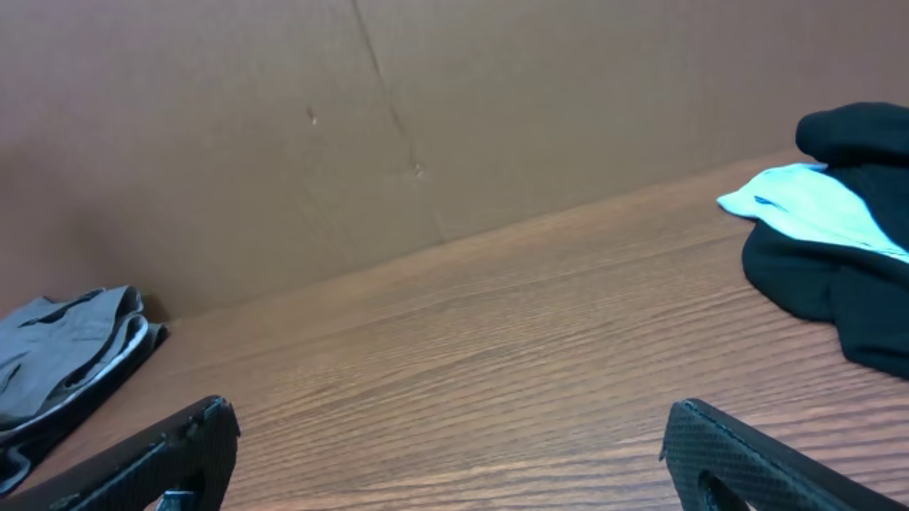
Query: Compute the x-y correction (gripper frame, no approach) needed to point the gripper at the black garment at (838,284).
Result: Right 27.0 centimetres / down 8.1 centimetres.
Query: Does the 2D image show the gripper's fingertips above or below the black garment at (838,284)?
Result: Below.
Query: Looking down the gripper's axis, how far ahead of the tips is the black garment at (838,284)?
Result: 21.1 centimetres.
